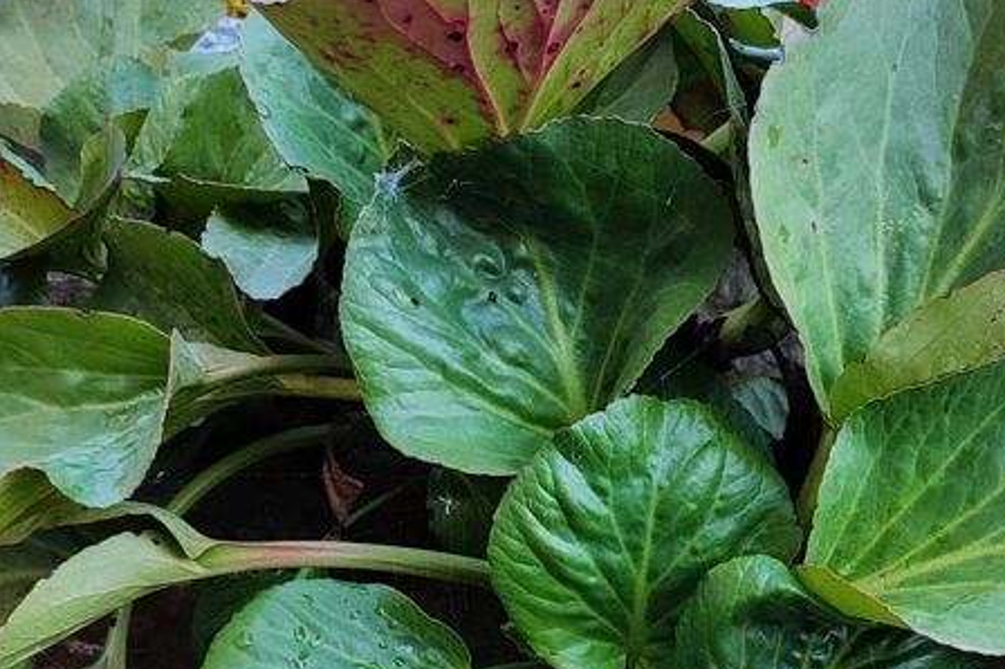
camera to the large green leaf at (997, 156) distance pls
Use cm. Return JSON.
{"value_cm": 84.3}

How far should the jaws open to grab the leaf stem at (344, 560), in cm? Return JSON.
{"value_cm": 1.2}

